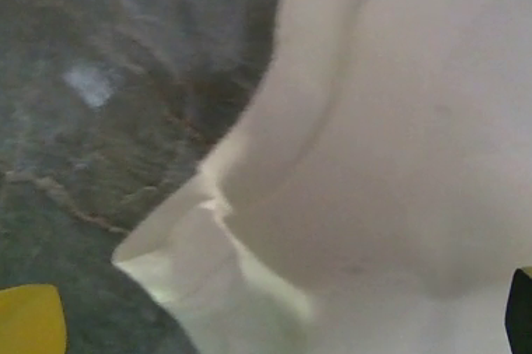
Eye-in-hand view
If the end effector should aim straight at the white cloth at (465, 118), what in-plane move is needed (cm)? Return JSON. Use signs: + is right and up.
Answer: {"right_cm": 3.9, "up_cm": 1.6}
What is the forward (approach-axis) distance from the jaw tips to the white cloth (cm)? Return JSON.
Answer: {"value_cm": 3.5}
